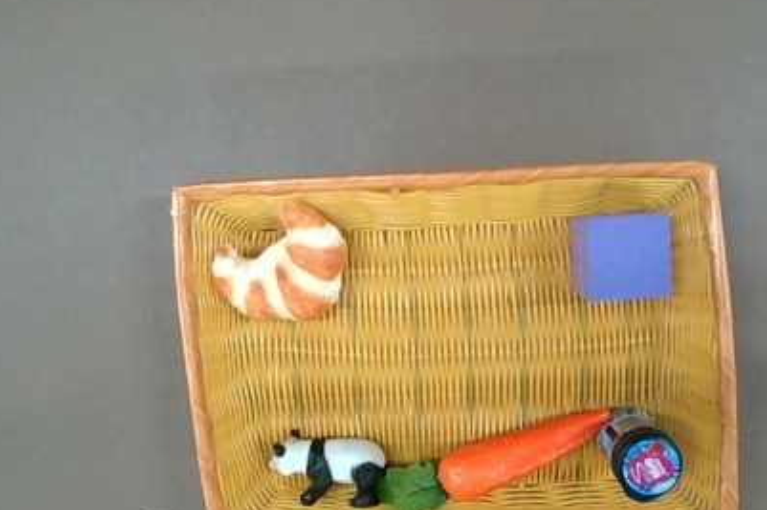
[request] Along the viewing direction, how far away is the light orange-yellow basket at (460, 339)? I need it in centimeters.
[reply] 60.2 centimeters
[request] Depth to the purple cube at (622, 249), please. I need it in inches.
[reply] 21.1 inches
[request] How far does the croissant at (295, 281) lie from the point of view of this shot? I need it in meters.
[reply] 0.549 meters
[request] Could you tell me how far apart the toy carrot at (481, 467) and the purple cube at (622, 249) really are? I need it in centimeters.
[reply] 20.0 centimeters
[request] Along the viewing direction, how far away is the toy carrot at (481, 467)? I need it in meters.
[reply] 0.577 meters
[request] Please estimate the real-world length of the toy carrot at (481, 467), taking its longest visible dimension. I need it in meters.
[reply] 0.177 meters
